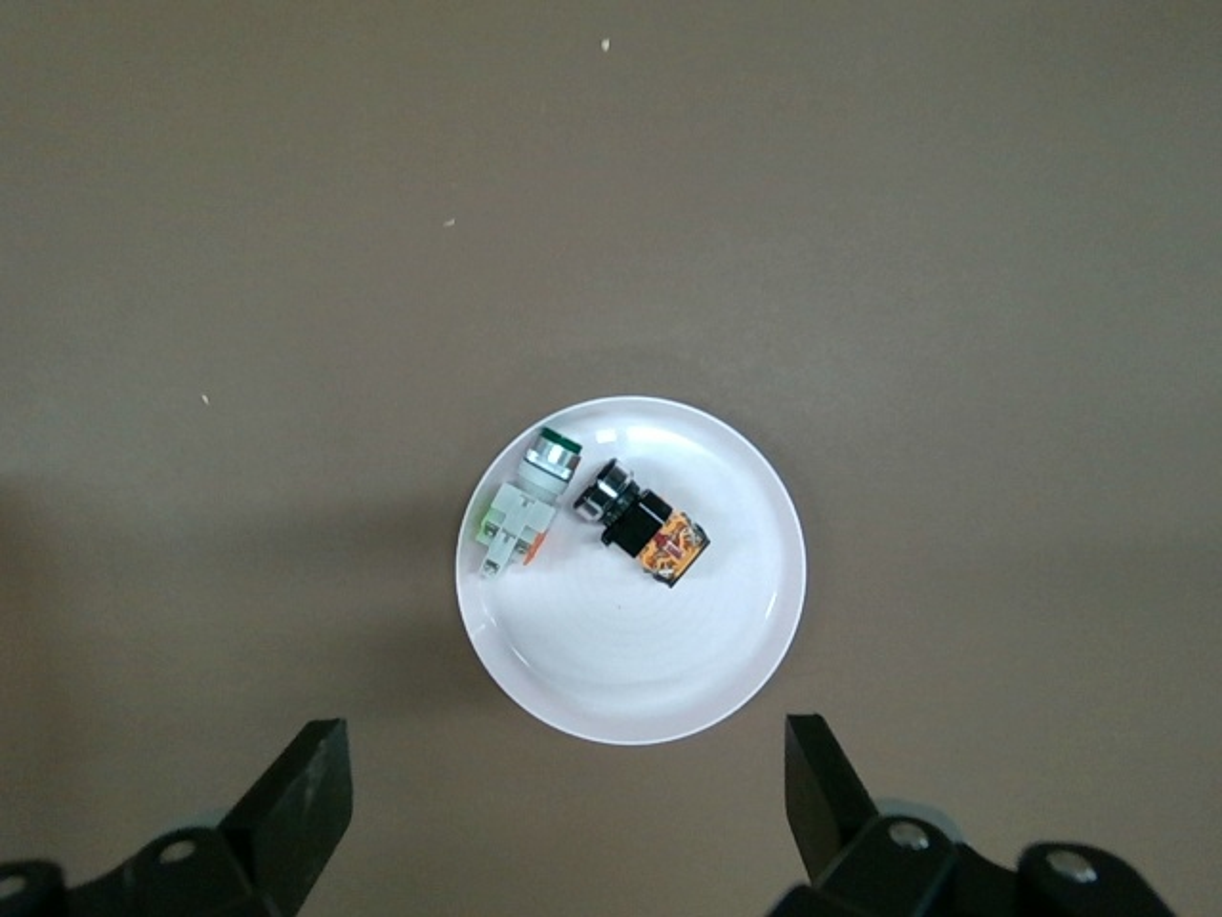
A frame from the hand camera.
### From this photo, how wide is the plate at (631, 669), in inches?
7.3

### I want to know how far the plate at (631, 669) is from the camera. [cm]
40.6

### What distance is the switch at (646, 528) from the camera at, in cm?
37.5

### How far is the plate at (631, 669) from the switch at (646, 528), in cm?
8.7

